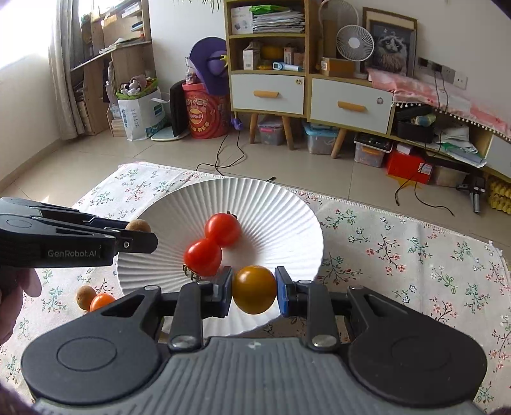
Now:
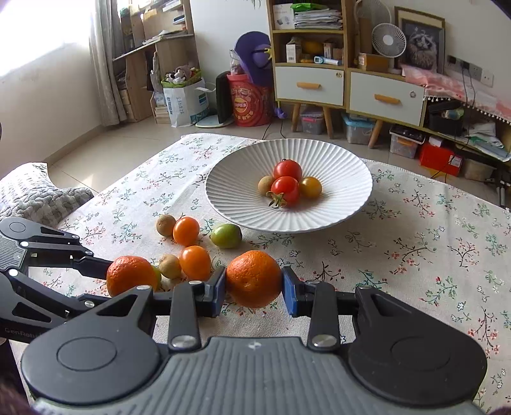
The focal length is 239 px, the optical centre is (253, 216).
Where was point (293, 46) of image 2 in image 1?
[250, 52]
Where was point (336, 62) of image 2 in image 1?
[296, 68]
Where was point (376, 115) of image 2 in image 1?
[339, 123]
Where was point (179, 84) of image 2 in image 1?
[134, 95]
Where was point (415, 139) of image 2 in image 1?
[382, 148]
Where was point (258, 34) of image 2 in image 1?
[215, 40]
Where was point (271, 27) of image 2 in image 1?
[228, 33]
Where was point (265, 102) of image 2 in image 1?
[221, 112]
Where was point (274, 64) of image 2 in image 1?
[229, 72]
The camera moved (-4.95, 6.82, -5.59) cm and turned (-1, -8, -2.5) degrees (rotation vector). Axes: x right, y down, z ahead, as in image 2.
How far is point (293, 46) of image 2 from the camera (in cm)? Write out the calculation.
Same point in image 1: (250, 52)
Lens distortion: too large to triangulate
Depth by eye: about 93.4 cm
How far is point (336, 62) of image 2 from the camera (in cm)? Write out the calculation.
Same point in image 1: (296, 68)
Lens distortion: too large to triangulate
Depth by eye: about 88.5 cm
